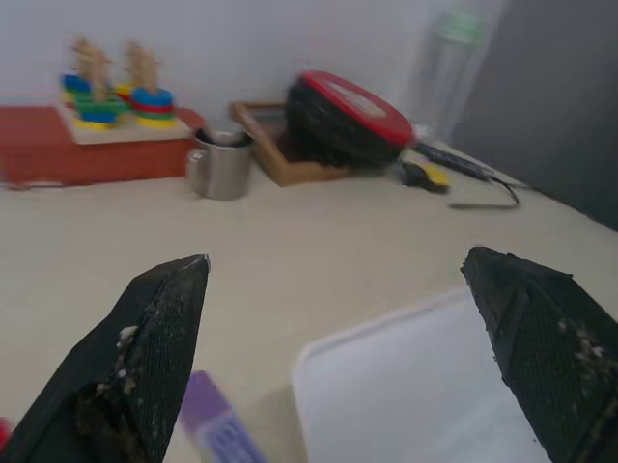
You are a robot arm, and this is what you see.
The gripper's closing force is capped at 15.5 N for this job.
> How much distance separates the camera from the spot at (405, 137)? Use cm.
58.6
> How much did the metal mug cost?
The photo can't tell me that.
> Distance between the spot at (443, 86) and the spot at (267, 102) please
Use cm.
46.5
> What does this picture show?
It shows a gripper's view of a light tabletop with assorted household items, including a metal mug, a colorful toy and a red and black case.
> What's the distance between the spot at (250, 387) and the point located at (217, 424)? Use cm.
3.0
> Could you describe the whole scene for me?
A pale tabletop stretches away from two dark gripper fingers, with a white item and a purple object close to the camera. Farther back are a metal mug, a colorful stacking toy on a red box, a round red and black case in or by a wooden tray, and a clear bottle. The wall behind is light, with a dark grey panel on the right.
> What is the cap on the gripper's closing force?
15.5 N
